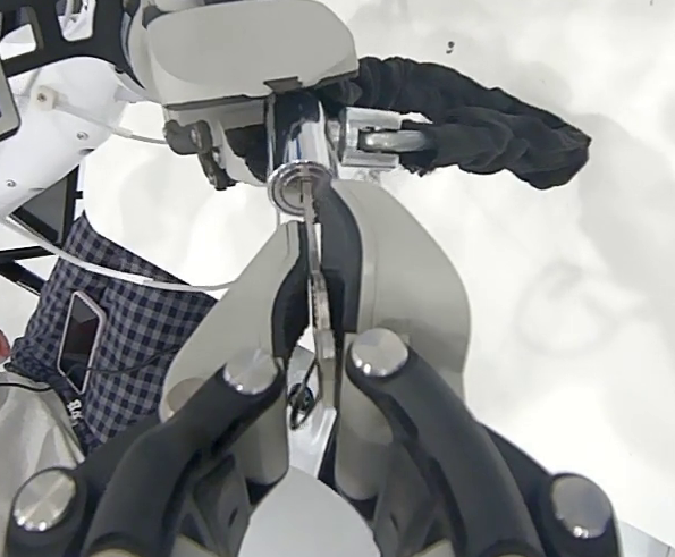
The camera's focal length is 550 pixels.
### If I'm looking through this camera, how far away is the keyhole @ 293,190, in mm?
145

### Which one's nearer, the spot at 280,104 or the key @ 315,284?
key @ 315,284

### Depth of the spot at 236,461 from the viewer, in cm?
8.2

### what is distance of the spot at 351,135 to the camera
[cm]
16.2

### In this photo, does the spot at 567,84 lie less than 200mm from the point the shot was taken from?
nope

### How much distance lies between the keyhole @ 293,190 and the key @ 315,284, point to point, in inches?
1.6

